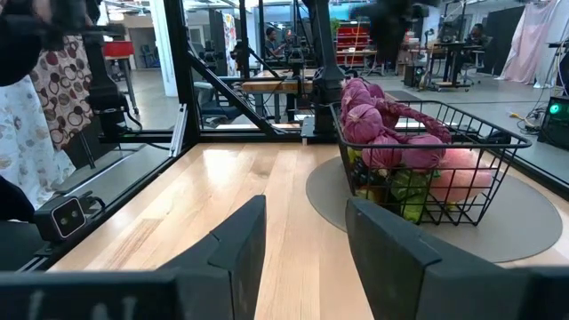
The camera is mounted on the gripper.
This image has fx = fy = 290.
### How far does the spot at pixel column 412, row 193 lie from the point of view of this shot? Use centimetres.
39.6

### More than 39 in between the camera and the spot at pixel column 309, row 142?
No

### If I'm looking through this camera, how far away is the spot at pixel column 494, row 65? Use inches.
209.0

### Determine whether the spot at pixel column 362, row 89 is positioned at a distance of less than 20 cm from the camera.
No

